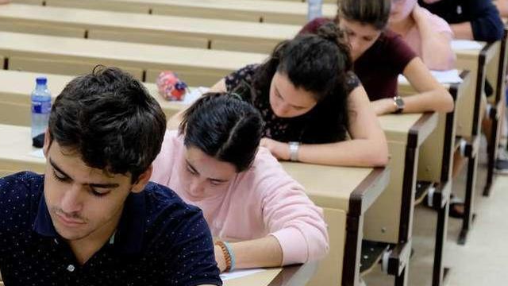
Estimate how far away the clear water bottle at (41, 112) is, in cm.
347.3
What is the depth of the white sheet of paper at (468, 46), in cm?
515.6
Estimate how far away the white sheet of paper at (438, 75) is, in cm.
443.8
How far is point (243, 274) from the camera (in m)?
2.37
